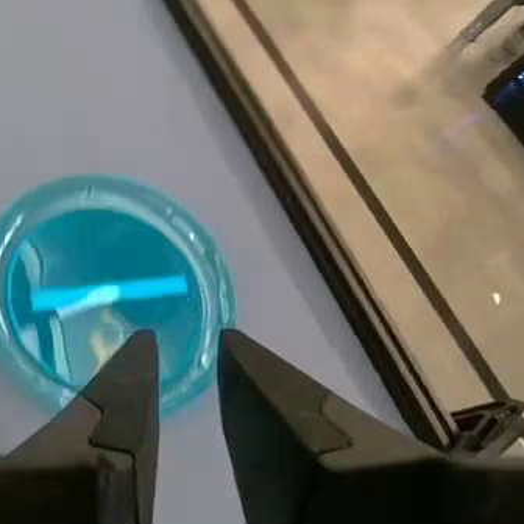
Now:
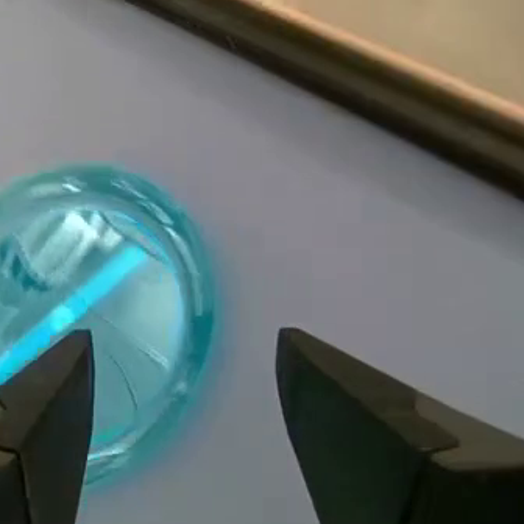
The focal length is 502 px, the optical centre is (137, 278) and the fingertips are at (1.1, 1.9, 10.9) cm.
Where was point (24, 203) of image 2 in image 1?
[109, 197]
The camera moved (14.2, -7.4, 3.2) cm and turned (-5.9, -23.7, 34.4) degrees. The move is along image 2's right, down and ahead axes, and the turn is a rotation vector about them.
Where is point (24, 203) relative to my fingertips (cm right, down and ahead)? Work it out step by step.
In image 1: (109, 197)
Lens distortion: small
Corrected for the turn = (109, 197) rotated by (5.9, 23.7, -34.4) degrees = (252, 109)
Shift in x = 252 - 24 = 228 px
Pixels from centre = 252 - 137 = 115 px
Depth = (focal length · move right - pixels from centre · move ahead) / shift = (502 · 14.2 - 115 · 3.2) / 228 = (7128.4 - 368) / 228 = 6760.4 / 228 = 29.7 cm
Right of the camera = (x - centre x) · depth / focal length = (24 - 137) · 29.7 / 502 = -6.7 cm
Down from the camera = (y - centre y) · depth / focal length = (203 - 278) · 29.7 / 502 = -4.4 cm
From the fingertips = (right, down, depth) - fingertips = (-6.7, -4.4, 29.7) - (1.1, 1.9, 10.9) = (-7.8, -6.3, 18.8) cm
Between the fingers? no
